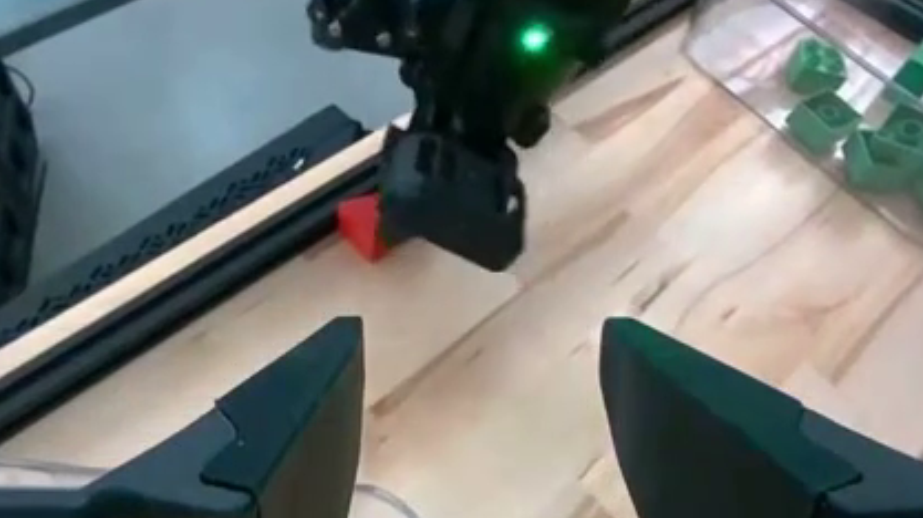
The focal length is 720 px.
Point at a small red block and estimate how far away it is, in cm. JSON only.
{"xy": [357, 213], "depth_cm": 39.7}
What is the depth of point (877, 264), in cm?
43.7
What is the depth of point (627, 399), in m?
0.09
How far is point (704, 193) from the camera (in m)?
0.46
